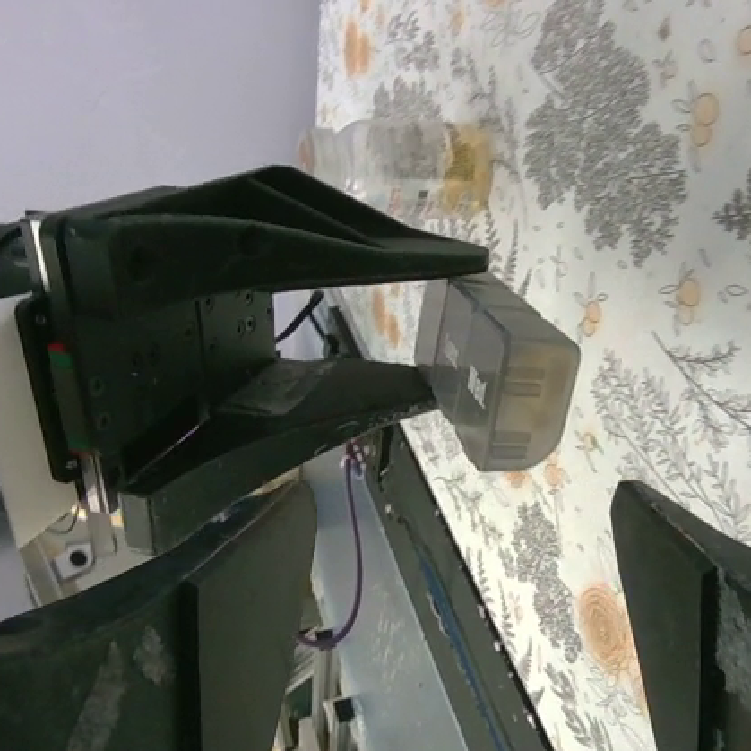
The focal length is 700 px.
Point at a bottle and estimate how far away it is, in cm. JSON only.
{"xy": [418, 169], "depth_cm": 35.7}
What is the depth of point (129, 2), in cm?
66.7
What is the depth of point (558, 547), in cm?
35.7
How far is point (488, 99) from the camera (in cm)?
37.0
